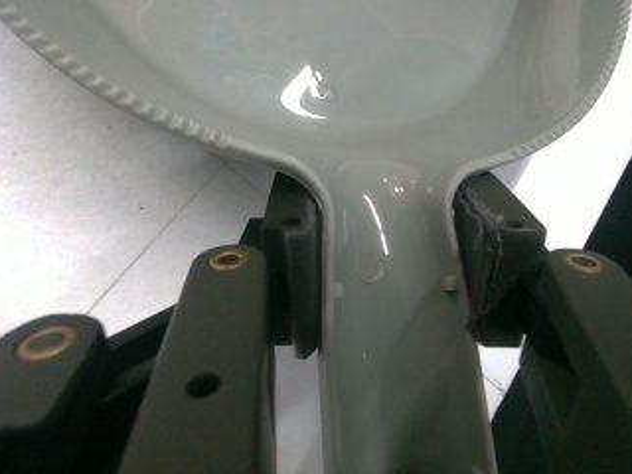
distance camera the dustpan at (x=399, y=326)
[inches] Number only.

3.1

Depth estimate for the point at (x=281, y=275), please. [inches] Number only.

3.1

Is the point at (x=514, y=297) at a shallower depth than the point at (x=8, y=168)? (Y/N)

Y

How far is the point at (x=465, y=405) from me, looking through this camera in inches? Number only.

2.9

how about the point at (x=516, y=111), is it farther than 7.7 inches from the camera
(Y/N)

N

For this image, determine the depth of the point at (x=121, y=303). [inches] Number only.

4.2

